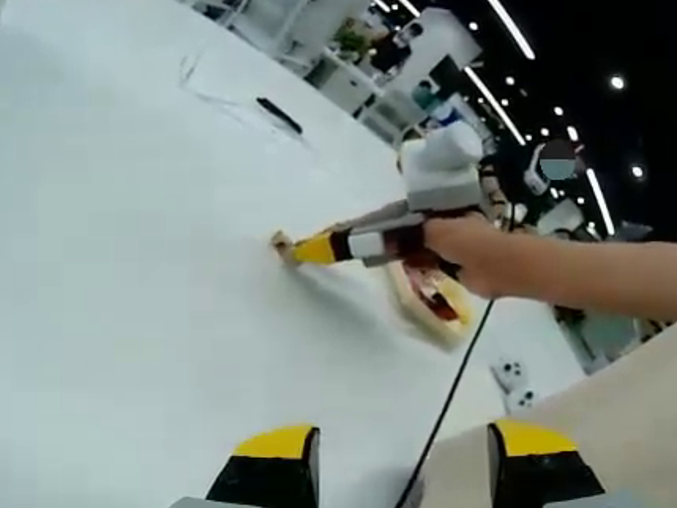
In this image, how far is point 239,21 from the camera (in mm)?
1540

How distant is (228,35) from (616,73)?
3.997 metres

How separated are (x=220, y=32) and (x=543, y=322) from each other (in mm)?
1615

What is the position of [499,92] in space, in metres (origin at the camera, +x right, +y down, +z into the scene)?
(2.645, -2.856, 4.813)

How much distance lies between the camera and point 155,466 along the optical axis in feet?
0.475

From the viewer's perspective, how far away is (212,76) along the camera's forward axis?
55.0 cm

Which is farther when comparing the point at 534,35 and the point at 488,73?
the point at 488,73

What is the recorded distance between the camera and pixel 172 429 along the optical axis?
6.65 inches

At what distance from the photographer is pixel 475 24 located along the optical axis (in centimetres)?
431.2

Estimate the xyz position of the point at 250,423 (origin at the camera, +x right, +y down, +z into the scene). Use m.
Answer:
(-0.067, 0.117, 0.209)

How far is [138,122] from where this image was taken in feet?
1.071

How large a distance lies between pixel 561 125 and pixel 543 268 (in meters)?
5.671

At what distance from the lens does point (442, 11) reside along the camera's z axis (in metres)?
4.449

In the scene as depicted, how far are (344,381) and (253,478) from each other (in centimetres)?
23.5

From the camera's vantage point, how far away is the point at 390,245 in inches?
11.49

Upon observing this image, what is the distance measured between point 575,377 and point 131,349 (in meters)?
1.410

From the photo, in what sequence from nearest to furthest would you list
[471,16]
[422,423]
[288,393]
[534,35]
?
[288,393]
[422,423]
[534,35]
[471,16]

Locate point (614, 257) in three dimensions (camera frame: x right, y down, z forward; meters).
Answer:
(0.233, 0.001, 0.215)

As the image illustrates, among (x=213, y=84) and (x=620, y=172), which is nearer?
(x=213, y=84)

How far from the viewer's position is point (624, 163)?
333.8cm

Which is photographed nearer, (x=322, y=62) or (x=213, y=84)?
(x=213, y=84)

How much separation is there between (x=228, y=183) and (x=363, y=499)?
1.161ft

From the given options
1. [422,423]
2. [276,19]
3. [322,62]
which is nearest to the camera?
[422,423]
